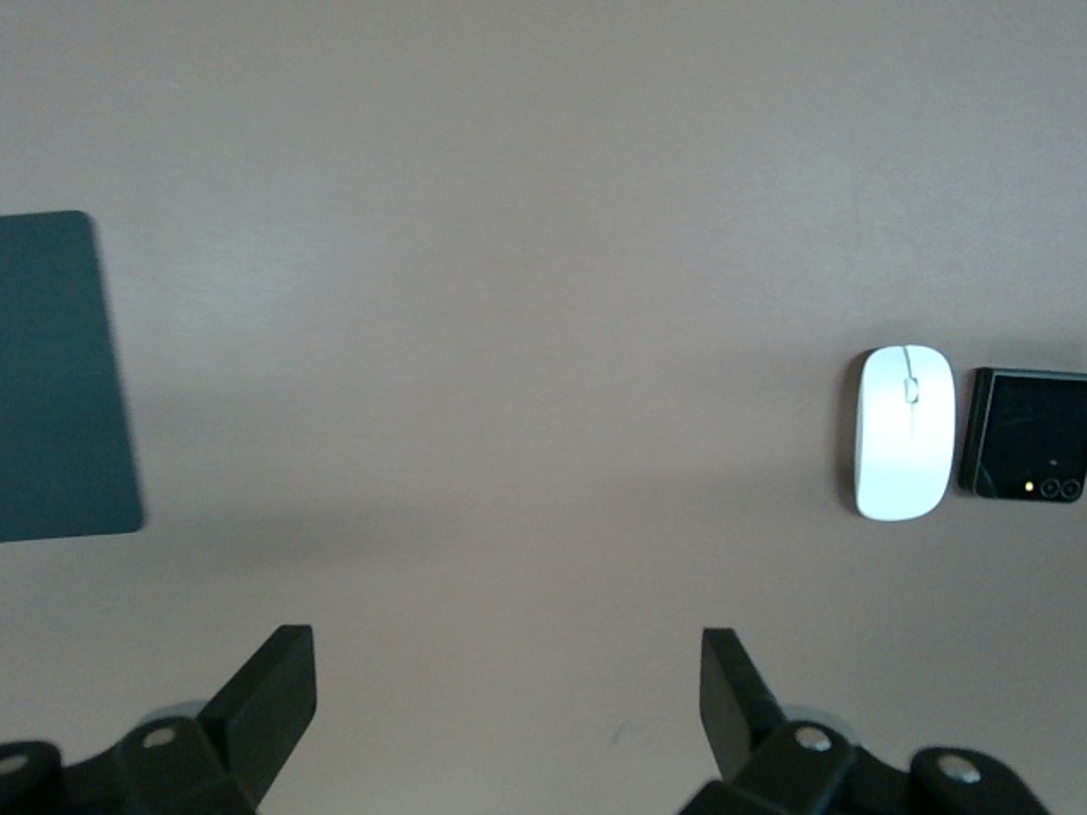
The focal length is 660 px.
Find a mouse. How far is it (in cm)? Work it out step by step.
Position in the image: (901, 430)
Edge pixels: (905, 347), (905, 520)
Size in the image = 520 - 347 = 173 px
True size ≈ 11.0 cm
Depth = focal length · true size / size in the image = 660 · 11.0 / 173 = 42.0 cm
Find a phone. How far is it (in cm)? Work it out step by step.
Position in the image: (1025, 433)
Edge pixels: (1020, 500), (1028, 370)
Size in the image = √((1028 - 1020)² + (500 - 370)²) = 130 px
True size ≈ 8.4 cm
Depth = focal length · true size / size in the image = 660 · 8.4 / 130 = 42.6 cm
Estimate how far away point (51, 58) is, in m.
0.39
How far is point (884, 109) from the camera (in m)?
0.39
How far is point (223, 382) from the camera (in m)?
0.42
